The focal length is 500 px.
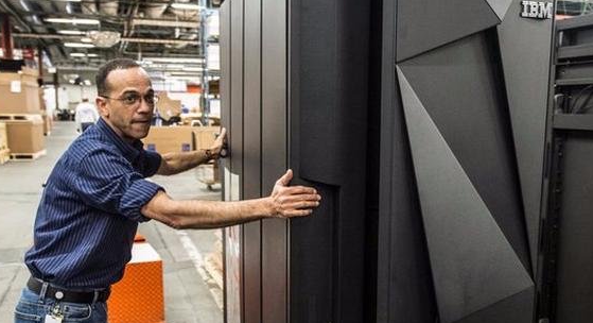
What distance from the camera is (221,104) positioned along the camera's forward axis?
262cm

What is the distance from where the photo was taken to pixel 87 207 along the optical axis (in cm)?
212

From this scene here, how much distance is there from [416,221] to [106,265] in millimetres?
1495

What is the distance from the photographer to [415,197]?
50.1 inches

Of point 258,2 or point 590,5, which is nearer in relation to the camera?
point 258,2

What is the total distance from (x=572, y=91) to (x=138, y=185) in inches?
99.4

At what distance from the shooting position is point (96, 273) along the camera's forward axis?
87.1 inches

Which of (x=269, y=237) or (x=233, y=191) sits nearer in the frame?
(x=269, y=237)

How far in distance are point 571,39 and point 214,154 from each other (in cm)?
217

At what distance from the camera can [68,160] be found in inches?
82.6

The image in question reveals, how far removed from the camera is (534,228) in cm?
139

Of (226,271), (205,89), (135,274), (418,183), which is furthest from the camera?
(205,89)

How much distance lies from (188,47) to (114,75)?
27.4 m

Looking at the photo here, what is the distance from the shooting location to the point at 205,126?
1109 cm

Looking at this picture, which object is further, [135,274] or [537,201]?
[135,274]

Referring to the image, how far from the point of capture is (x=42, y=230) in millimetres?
2220

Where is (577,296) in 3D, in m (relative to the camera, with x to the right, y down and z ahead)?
(1.71, 0.82, 2.92)

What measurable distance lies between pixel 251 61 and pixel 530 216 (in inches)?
41.9

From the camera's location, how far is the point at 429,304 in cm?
135

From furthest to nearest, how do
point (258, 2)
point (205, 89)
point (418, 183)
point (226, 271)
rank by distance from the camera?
point (205, 89), point (226, 271), point (258, 2), point (418, 183)

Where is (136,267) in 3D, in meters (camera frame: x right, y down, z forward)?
(-1.20, 0.79, 3.88)

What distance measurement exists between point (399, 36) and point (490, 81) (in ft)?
0.99

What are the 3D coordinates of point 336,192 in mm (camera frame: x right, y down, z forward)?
(117, 89, 1427)
